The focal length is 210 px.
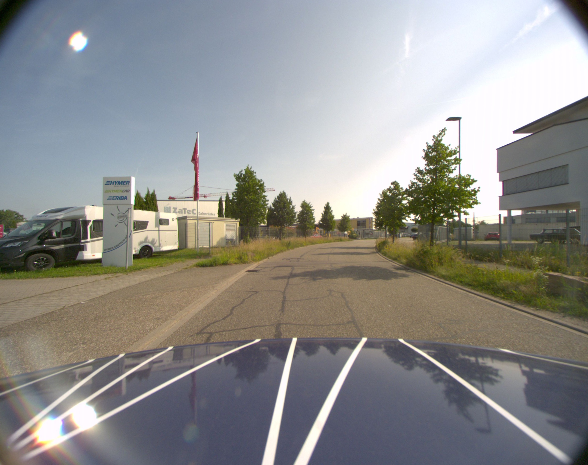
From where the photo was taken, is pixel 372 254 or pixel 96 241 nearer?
pixel 96 241

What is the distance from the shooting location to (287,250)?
18163 millimetres

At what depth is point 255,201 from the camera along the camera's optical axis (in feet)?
40.1

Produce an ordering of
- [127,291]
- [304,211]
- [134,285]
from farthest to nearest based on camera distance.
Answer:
1. [304,211]
2. [134,285]
3. [127,291]

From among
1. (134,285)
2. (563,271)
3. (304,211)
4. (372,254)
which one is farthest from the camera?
(304,211)

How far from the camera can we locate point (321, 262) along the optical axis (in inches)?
449

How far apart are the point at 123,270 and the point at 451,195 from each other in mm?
12489

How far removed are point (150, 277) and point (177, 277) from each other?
0.96 m

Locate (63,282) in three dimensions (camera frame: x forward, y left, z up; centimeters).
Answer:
(675, 758, -154)

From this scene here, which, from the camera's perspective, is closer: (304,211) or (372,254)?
(372,254)

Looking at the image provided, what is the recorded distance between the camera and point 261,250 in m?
12.8

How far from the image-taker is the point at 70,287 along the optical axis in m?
6.20

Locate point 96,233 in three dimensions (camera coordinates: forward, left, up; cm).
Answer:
(952, 914, 4)

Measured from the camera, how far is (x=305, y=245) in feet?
80.0

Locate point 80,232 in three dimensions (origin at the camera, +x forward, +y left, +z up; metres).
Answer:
(8.95, 9.30, 0.11)

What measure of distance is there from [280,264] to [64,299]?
25.1 feet

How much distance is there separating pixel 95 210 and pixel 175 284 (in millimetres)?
6588

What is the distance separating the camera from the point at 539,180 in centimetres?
1848

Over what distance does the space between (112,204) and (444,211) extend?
14.0 m

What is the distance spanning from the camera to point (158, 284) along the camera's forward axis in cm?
660

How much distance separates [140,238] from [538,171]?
31.5 m

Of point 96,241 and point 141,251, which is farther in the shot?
point 141,251

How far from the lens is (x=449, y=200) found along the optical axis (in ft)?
25.2
